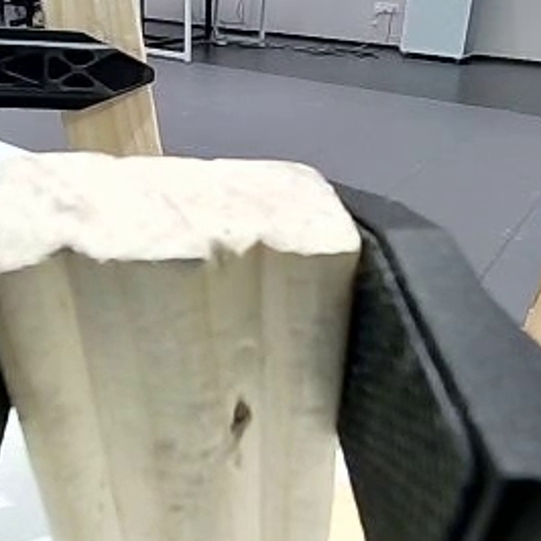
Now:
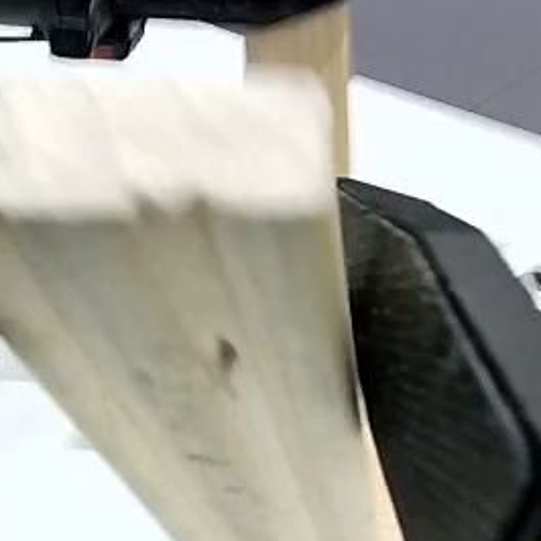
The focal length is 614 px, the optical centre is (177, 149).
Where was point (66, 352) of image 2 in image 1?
on the gripper
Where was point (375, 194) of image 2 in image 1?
on the gripper
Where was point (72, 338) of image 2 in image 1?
on the gripper
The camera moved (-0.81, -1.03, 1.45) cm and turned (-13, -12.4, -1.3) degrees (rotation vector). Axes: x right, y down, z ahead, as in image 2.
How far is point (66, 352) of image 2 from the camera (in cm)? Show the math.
In image 1: it moves with the camera, so can't triangulate
Estimated depth: about 7.4 cm
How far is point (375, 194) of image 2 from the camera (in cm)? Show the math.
In image 1: it moves with the camera, so can't triangulate
Estimated depth: about 8.0 cm
